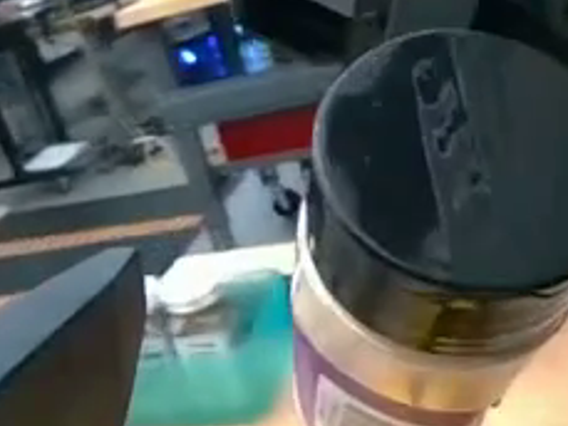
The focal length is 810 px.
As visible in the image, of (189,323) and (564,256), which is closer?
(564,256)

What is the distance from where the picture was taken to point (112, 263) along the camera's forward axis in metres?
0.099

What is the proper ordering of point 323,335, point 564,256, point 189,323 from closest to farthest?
point 564,256
point 323,335
point 189,323

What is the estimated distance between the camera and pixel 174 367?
611 mm

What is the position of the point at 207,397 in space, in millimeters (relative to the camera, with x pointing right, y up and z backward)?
(-57, -137, -615)

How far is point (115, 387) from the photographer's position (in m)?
0.096

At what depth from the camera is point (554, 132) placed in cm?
10.8

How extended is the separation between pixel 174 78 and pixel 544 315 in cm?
244.7

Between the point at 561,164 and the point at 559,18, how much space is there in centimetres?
9.2

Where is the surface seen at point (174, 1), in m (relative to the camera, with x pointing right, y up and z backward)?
(-0.306, 0.599, -2.238)

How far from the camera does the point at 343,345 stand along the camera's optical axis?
0.117 meters

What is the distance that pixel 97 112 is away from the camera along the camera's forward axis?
16.092 ft

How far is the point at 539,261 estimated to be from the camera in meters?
0.097

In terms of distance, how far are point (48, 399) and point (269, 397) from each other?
1.837ft

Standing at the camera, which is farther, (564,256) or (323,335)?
(323,335)

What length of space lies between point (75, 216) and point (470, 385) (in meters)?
3.941

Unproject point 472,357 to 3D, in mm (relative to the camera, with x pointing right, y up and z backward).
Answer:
(25, -19, -109)

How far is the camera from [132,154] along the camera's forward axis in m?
4.627

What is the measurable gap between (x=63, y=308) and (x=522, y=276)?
52 millimetres

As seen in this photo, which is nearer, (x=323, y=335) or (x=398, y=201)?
(x=398, y=201)

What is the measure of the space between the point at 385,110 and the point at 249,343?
512 millimetres

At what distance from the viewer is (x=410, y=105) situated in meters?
0.109

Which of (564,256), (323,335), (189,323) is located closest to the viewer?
(564,256)
